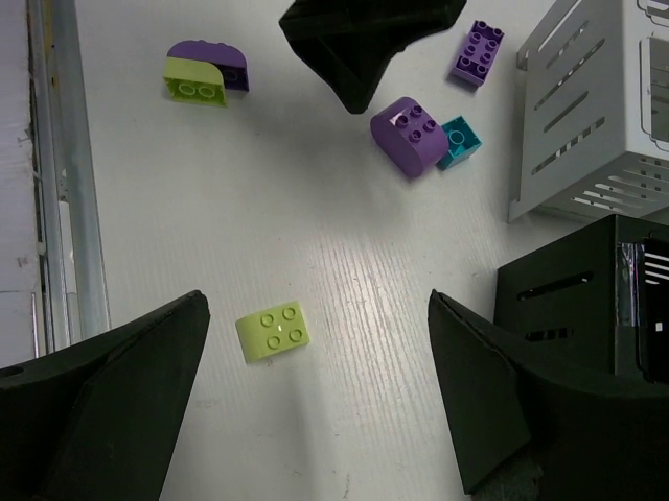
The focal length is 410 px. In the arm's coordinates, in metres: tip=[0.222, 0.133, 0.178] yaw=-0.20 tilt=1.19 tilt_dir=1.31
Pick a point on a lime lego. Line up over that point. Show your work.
Lime lego: pixel (273, 330)
Spot straight below the gripper: (296, 339)
Offset right in the image ≈ -0.017 m
Offset up in the image ≈ 0.007 m
Image right, in the arm's axes = (cos(yaw), sin(yaw)) = (cos(-0.20), sin(-0.20)) = (0.980, -0.199)
Image up, in the arm's axes = (-sin(yaw), cos(yaw)) = (0.199, 0.980)
Move = offset right × image right + offset up × image up = -0.017 × (0.980, -0.199) + 0.007 × (0.199, 0.980) = (-0.015, 0.010) m
New position = tip + move = (0.222, 0.133) + (-0.015, 0.010) = (0.207, 0.143) m
Distance to move = √((-0.015)² + 0.010²) = 0.018 m
Lined up to begin with (within 0.02 m)? 0.018 < 0.02, so yes
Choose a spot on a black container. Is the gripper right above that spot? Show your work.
Black container: pixel (585, 303)
Spot straight below the gripper: (296, 339)
Offset right in the image ≈ 0.156 m
Offset up in the image ≈ 0.014 m
Image right, in the arm's axes = (cos(yaw), sin(yaw)) = (cos(-0.20), sin(-0.20)) = (0.980, -0.199)
Image up, in the arm's axes = (-sin(yaw), cos(yaw)) = (0.199, 0.980)
Move = offset right × image right + offset up × image up = 0.156 × (0.980, -0.199) + 0.014 × (0.199, 0.980) = (0.156, -0.017) m
New position = tip + move = (0.222, 0.133) + (0.156, -0.017) = (0.378, 0.116) m
Distance to move = √(0.156² + (-0.017)²) = 0.157 m
Lined up (within 0.02 m)? 0.157 ≥ 0.02, so no
